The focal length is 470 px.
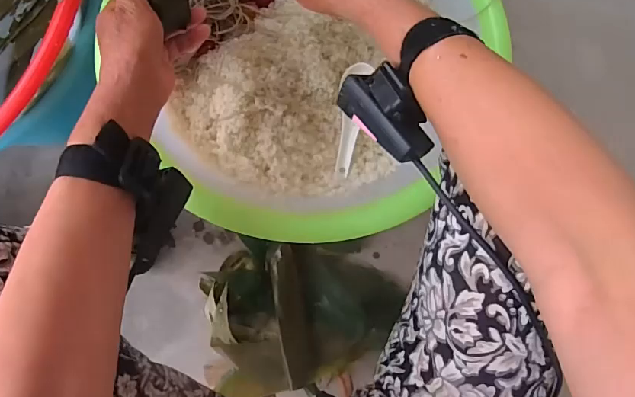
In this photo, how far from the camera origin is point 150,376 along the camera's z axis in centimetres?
34.0

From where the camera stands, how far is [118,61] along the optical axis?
286mm

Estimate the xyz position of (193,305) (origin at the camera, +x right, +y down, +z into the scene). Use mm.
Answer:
(-204, 172, 736)

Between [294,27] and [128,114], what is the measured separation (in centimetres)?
21.4

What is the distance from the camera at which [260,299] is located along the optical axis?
74.9cm

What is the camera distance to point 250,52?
43.3 cm

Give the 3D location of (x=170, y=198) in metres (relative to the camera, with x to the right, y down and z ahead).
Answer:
(-0.107, -0.002, 0.333)

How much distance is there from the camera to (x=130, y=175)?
273 mm

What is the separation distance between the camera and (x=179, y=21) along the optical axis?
1.186 ft

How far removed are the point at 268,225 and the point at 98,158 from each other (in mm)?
174

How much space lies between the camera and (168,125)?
447 millimetres

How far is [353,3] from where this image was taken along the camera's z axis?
1.023 ft

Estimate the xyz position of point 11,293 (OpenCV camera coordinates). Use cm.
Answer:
(-16.9, 4.4, 21.6)

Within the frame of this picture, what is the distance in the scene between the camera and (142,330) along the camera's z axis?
76.2 cm
